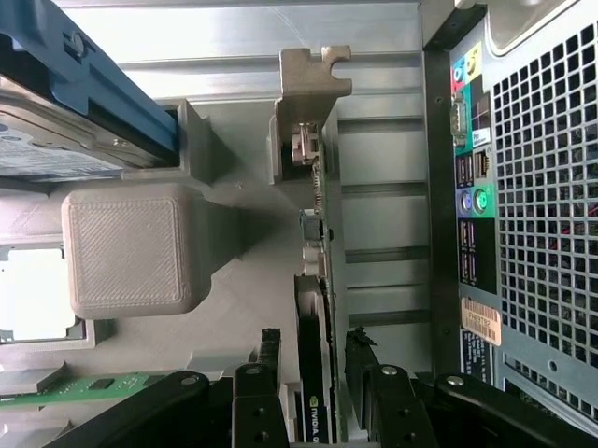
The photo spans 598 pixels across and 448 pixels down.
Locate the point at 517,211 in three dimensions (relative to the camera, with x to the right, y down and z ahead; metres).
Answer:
(0.094, -0.007, 0.156)

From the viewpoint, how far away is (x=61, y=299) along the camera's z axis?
19.7cm

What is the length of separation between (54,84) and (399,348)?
0.707 feet

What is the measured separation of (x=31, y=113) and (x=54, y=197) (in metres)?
0.137

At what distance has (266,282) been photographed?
0.720 feet

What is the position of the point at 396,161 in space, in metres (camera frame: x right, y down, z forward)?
(0.060, -0.041, 0.225)

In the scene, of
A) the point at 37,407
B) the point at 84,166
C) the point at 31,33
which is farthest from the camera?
the point at 37,407

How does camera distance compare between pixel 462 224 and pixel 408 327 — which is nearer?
pixel 462 224

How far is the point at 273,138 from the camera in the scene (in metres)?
0.181

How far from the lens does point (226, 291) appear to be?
8.60 inches

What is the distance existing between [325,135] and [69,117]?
146 millimetres

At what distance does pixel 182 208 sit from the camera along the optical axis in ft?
0.259

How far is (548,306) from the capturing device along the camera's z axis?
14.0 cm

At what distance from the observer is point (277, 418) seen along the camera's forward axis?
3.11 inches

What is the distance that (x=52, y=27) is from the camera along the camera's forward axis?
81 millimetres

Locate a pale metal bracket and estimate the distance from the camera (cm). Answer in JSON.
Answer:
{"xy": [311, 89], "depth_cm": 9.7}

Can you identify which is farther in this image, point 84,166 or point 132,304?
point 84,166

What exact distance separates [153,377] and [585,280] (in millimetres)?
209
